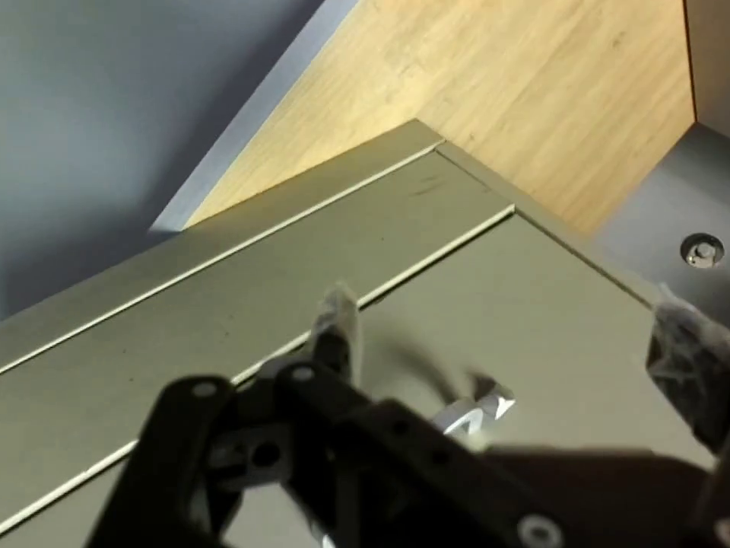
How far from the camera would you say the surface at (373, 436) is? Answer in centimetres. Round it. Leave out the unit.
9
What's the range from the camera to the surface at (381, 227)? Answer in centimetres. Round it. Leave out the unit.
37
Depth-wise, which is further back, the surface at (610, 127) or the surface at (465, 304)?
surface at (610, 127)
how far is the surface at (434, 62) from the surface at (248, 413) in real life
Answer in centimetres. Round it. Leave out the unit.
36
Tell me the distance between the surface at (373, 436) and the surface at (416, 165). Answer in centimetres. Round it. Leave out the unit.
34
What's the camera's distance to the surface at (416, 165)? Answer in centimetres. Round it. Leave out the unit.
41
Report the depth value at the surface at (434, 62). Answer in centimetres. Round it. Leave out the unit.
41
